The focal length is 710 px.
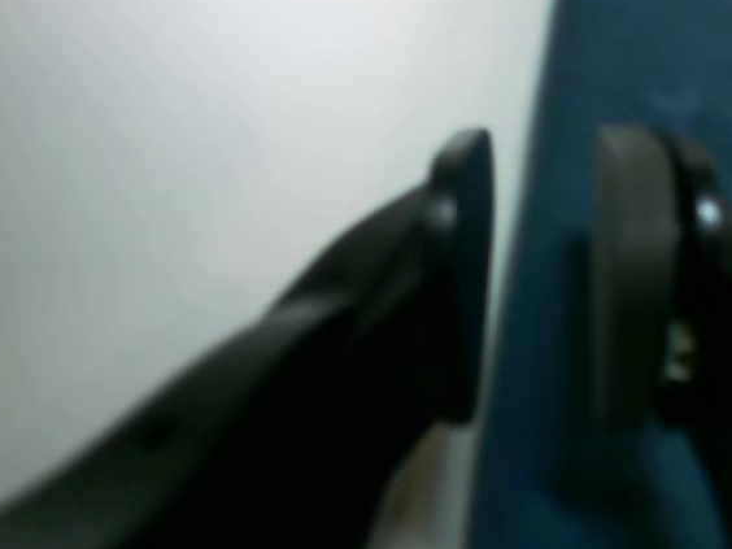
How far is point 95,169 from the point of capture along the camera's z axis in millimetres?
153

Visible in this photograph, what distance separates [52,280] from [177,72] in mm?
46

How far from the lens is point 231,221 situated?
15.3 cm

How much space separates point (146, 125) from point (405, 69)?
53mm

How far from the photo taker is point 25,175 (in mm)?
152

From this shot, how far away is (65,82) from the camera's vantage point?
0.503 feet

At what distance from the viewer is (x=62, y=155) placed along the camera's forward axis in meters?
0.15

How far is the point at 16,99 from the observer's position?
0.15m

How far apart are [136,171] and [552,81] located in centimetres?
8.7

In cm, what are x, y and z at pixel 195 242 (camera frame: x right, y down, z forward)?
(-3.2, -0.7, 15.3)

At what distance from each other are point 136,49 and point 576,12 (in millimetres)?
93

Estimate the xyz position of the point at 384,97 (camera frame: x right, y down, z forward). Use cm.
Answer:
(0.5, -3.8, 15.5)

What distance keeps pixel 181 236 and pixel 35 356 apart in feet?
0.11

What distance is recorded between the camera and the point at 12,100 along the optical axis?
0.501ft

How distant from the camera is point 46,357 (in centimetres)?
15.1

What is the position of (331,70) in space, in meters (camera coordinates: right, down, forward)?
(-0.007, -0.044, 0.155)

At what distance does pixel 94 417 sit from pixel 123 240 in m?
0.03

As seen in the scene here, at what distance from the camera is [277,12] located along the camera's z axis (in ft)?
0.51
